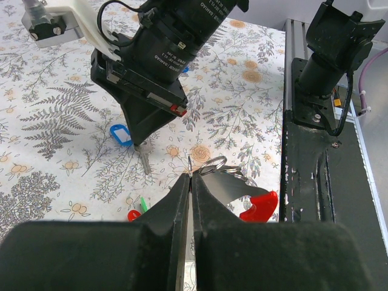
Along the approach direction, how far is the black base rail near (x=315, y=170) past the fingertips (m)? The black base rail near (x=315, y=170): 0.108m.
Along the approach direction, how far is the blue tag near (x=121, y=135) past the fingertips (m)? The blue tag near (x=121, y=135): 0.146m.
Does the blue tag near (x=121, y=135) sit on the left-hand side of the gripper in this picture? Yep.
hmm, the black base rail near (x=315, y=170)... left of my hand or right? Right, I think.
